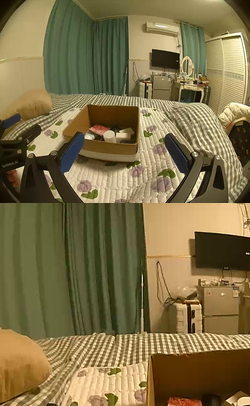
Which sits closer to the camera, the spot at (113,297) or the spot at (15,324), in this frame? The spot at (15,324)
the spot at (221,332) vs the spot at (85,341), which is further away The spot at (221,332)
What's the depth of the spot at (237,222) in this frame? 2.21 meters
How far is the spot at (65,282) from where the picture was taken? 2.36 meters
I want to know how far the spot at (44,257) is from the camera. 1.80 meters
